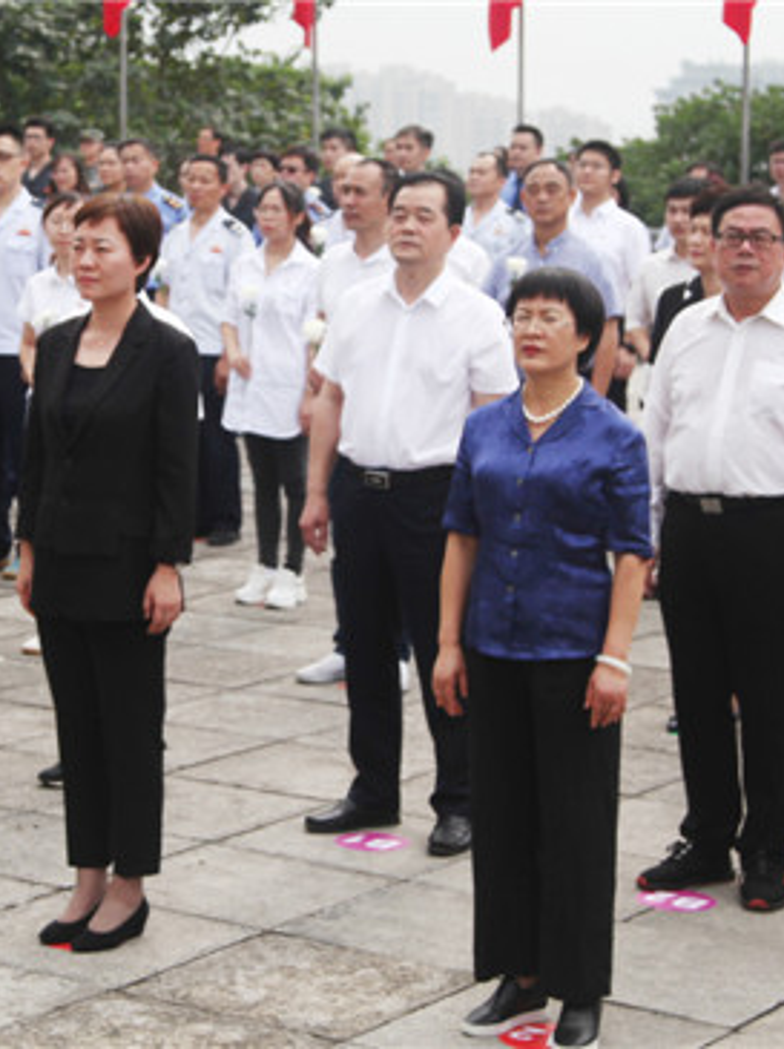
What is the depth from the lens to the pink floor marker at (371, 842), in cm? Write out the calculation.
Edge pixels: (335, 841), (407, 841)
Physical size across the line of sight ~ 21.7 cm
Apparent size = 407 - 335 = 72 px
Focal length ~ 2210 px
Depth = focal length * physical size / apparent size = 2210 * 21.7 / 72 = 666.1 cm
